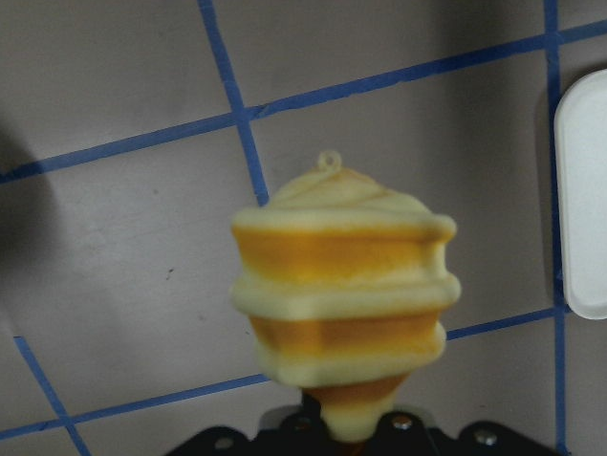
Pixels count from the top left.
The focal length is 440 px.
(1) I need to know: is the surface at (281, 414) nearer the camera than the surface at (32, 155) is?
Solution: yes
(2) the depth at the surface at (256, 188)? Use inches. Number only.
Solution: 14.1
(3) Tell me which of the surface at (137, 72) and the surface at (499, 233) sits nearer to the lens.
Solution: surface at (137, 72)
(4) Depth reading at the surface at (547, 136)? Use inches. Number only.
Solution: 13.8
